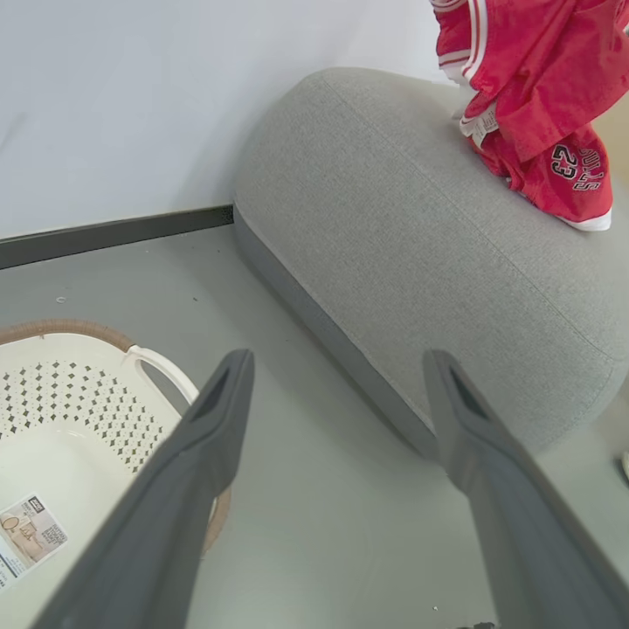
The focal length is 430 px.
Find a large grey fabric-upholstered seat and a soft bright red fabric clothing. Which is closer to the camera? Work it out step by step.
Large grey fabric-upholstered seat: at (417, 262), depth ≈ 47.7 cm
Soft bright red fabric clothing: at (549, 78), depth ≈ 41.0 cm
Compare the depths: 41.0 < 47.7
Closer: soft bright red fabric clothing
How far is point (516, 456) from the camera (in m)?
0.071
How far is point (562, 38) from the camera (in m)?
0.400
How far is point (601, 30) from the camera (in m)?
0.380
